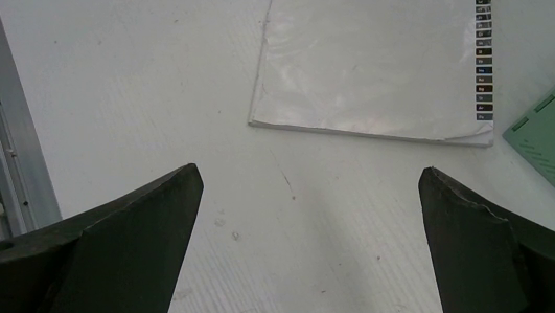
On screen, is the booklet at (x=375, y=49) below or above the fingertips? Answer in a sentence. In the frame, the booklet at (x=375, y=49) is above the fingertips.
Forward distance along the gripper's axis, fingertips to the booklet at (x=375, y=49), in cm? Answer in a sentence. To be level with the booklet at (x=375, y=49), the gripper must still advance 17.7 centimetres.
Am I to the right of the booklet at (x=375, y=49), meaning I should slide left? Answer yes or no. No.
